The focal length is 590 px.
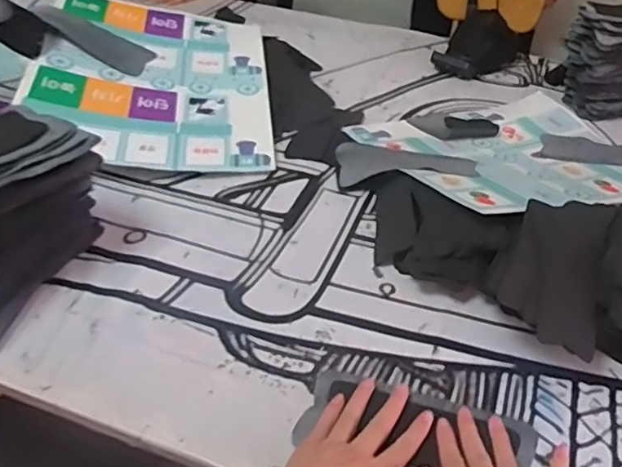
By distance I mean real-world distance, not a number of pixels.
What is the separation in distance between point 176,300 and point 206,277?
0.046 meters

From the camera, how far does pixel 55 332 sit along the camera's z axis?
2.440 ft

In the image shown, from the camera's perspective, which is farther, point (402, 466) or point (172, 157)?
point (172, 157)

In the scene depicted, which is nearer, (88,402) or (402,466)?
(402,466)

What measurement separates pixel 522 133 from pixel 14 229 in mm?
842

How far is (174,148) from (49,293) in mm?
301

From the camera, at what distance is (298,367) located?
69.1cm

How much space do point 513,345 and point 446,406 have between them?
12.2cm

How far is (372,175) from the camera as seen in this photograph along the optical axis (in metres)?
0.928

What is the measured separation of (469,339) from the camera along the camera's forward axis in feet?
2.328

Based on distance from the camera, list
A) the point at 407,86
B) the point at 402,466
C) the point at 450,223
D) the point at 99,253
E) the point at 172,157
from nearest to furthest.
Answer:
1. the point at 402,466
2. the point at 450,223
3. the point at 99,253
4. the point at 172,157
5. the point at 407,86

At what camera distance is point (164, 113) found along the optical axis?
1038mm

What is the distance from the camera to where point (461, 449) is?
585 millimetres

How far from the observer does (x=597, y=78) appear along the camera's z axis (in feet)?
3.592

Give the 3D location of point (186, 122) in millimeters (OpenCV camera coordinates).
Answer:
(-209, -195, 1030)

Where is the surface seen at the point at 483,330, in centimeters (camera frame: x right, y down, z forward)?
(21.1, 11.5, 72.1)

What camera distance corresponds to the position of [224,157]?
0.987 m

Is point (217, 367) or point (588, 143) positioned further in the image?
point (588, 143)

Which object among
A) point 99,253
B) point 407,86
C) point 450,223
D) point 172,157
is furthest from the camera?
point 407,86

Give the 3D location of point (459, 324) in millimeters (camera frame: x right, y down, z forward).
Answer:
(184, 108, 727)

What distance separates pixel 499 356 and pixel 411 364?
0.343 ft

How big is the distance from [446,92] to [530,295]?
0.719 m

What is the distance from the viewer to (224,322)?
2.441 feet
